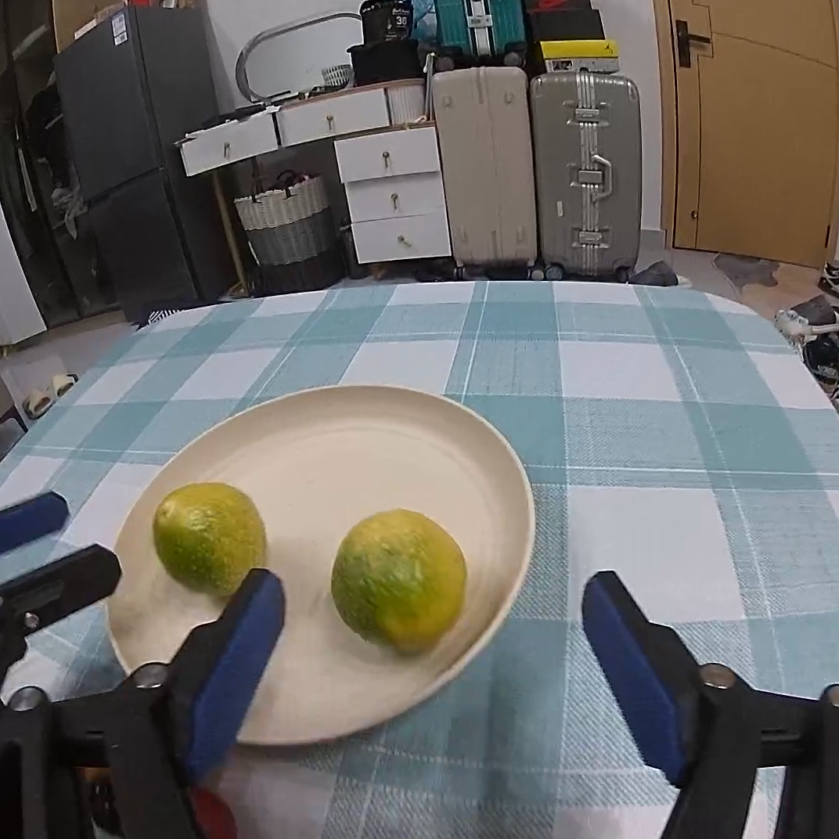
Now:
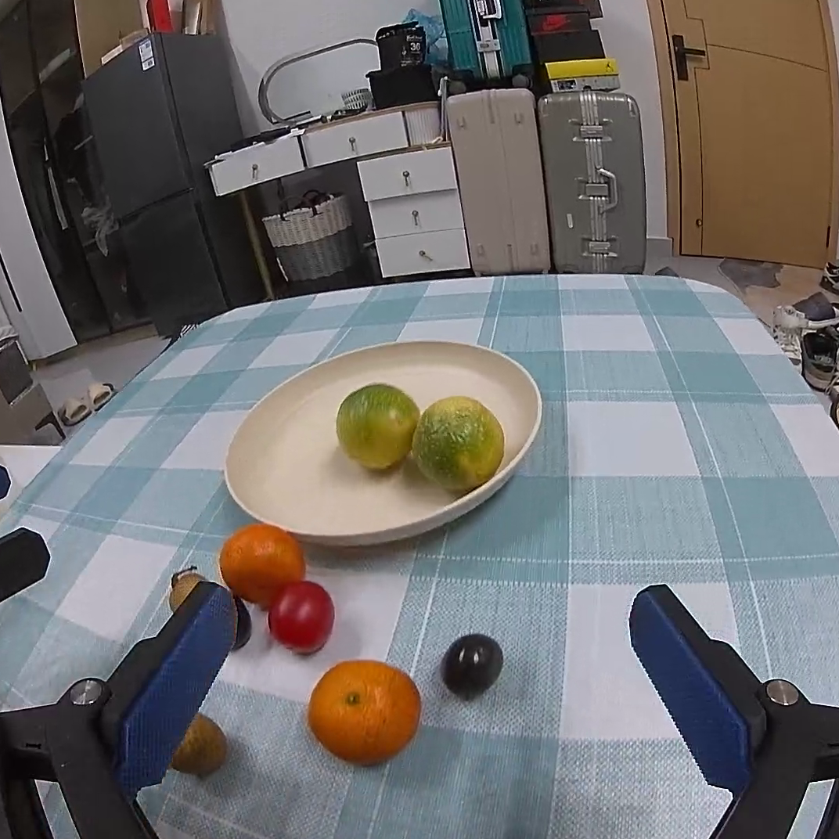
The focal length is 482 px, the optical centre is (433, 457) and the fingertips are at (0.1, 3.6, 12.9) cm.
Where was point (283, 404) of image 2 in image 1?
[196, 467]
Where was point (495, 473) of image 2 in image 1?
[455, 621]
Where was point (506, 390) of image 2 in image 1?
[480, 471]
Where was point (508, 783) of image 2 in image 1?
out of view
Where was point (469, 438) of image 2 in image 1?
[397, 590]
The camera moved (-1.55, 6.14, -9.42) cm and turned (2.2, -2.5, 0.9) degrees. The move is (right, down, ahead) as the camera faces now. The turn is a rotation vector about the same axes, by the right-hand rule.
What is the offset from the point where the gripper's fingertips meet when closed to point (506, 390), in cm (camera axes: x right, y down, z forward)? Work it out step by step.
In image 1: (480, 471)
Lens distortion: small
Without the rotation = (480, 471) rotated by (-2.2, 2.5, -0.9) degrees = (502, 489)
Disparity in y = 489 - 390 = 99 px
Pixels from centre = 489 - 457 = 32 px
Depth = (focal length * move down - pixels from centre * move ahead) / disparity = (482 * 6.14 - 32 * (-9.42)) / 99 = (2959.48 - (-301.44)) / 99 = 3260.92 / 99 = 32.9 cm
Right of the camera = (x - centre x) * depth / focal length = (506 - 433) * 32.9 / 482 = 5.0 cm
Down from the camera = (y - centre y) * depth / focal length = (390 - 457) * 32.9 / 482 = -4.6 cm
From the fingertips = (right, down, depth) - fingertips = (5.0, -4.6, 32.9) - (0.1, 3.6, 12.9) = (4.9, -8.2, 20.0) cm
Between the fingers? no
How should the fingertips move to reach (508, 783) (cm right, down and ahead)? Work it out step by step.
In image 1: out of view, so can't triangulate
Depth: about 14.7 cm
Right of the camera: about 2.8 cm
Down from the camera: about 12.1 cm
From the fingertips = (right, down, depth) - fingertips = (2.8, 12.1, 14.7) - (0.1, 3.6, 12.9) = (2.7, 8.5, 1.8) cm
Between the fingers? no
